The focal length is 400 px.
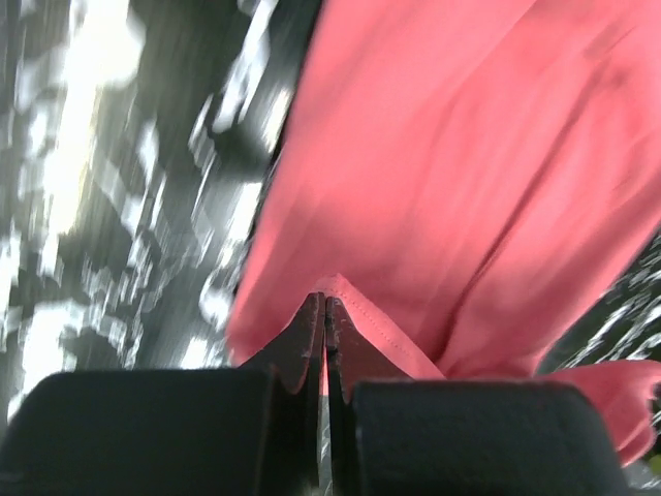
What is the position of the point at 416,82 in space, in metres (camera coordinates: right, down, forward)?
(0.039, -0.078, 0.185)

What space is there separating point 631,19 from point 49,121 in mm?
267

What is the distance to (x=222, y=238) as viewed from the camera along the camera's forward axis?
205 millimetres

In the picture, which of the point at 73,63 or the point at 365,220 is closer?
the point at 73,63

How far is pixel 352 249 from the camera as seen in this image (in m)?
0.223

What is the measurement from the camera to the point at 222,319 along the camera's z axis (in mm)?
231

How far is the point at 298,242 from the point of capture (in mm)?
215

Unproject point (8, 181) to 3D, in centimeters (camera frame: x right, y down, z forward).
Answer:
(-13.5, -2.9, 16.6)

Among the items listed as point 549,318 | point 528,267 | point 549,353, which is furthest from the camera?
point 549,353

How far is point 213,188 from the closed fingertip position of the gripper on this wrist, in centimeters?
8.5

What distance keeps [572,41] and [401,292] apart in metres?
0.158

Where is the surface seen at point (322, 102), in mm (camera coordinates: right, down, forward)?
(-4, -67, 182)

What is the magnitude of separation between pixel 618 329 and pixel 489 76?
27.8 centimetres

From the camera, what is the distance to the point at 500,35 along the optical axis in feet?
0.604

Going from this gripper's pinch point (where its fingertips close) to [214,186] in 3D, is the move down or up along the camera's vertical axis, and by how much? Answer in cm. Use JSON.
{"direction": "up", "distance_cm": 5.0}

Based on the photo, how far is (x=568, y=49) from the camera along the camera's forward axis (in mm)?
196

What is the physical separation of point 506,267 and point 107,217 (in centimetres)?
23.0

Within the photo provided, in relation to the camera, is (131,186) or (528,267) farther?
(528,267)

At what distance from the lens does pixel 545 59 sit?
197 mm

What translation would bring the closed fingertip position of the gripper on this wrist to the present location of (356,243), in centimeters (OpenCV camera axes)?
(1.5, -2.4, 7.3)

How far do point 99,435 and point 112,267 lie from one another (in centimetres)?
19.0

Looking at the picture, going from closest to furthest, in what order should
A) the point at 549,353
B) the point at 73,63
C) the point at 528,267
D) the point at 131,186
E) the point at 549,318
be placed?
1. the point at 73,63
2. the point at 131,186
3. the point at 528,267
4. the point at 549,318
5. the point at 549,353

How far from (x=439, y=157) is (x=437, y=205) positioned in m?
0.027

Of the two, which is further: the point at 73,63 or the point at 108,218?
the point at 108,218

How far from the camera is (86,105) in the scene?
0.160m

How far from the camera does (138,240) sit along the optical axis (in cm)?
19.4

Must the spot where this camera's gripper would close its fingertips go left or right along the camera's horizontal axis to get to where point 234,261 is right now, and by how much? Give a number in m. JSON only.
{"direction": "left", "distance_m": 0.050}
